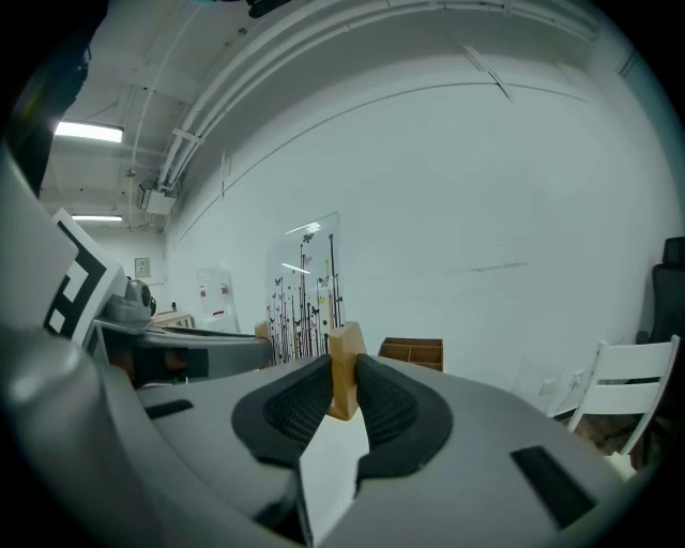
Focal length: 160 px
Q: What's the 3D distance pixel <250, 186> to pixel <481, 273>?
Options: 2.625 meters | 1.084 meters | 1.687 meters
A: 1.687 meters
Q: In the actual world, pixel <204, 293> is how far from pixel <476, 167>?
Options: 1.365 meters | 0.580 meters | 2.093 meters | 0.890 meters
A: 2.093 meters
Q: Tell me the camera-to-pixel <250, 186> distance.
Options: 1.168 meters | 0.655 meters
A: 1.168 meters
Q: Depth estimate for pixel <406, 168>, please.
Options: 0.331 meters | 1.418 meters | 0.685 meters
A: 0.685 meters
